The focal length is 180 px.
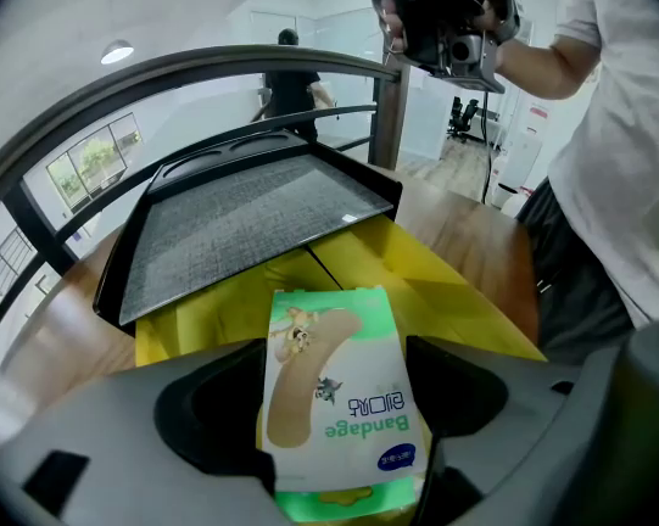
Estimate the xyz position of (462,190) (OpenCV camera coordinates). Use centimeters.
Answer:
(152.8, -82.4, 173.3)

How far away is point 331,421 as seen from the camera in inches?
3.14

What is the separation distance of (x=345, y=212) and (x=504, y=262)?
0.616 feet

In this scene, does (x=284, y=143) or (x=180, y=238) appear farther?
(x=284, y=143)

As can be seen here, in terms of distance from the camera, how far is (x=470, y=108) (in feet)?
9.991

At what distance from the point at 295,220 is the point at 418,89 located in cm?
329.4

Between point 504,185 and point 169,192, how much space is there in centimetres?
232.2

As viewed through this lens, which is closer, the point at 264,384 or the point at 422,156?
the point at 264,384

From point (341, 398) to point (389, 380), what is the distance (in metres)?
0.027

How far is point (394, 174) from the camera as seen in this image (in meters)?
0.283

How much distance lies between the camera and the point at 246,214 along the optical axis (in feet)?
0.413

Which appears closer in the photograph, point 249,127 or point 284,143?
point 284,143

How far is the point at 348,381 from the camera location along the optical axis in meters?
0.089

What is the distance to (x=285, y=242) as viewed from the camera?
11.0cm

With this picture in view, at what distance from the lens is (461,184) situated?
5.988ft

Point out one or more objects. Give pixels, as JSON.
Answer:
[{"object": "open yellow box", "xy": [434, 290]}, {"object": "dark metal railing", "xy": [193, 70]}]

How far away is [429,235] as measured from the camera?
0.184m

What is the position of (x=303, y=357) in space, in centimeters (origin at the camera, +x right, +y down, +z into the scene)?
(-1.5, 5.4, 9.9)
